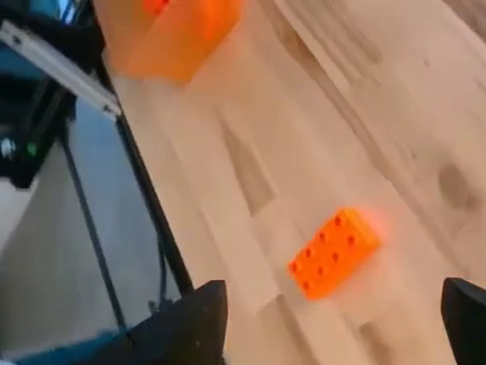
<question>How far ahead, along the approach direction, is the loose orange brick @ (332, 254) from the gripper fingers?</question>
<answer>157 millimeters</answer>
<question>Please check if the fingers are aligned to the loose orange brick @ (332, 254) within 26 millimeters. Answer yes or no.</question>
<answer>no</answer>
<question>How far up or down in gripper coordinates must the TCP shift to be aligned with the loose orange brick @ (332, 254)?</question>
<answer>down 60 millimeters</answer>
